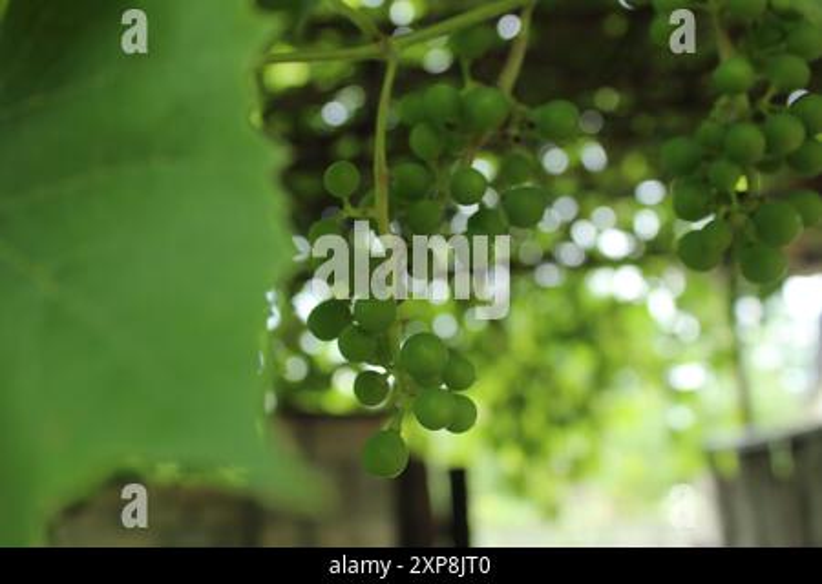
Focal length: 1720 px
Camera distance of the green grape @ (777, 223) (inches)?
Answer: 18.8 inches
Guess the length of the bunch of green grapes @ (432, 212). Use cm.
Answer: 12.6 centimeters
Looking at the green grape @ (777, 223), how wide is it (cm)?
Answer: 1.2 centimeters
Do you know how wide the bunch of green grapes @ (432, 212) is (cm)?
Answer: 5.6 centimeters
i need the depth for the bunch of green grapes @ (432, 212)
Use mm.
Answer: 472 millimeters
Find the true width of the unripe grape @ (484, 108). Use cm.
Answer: 1.3 centimeters
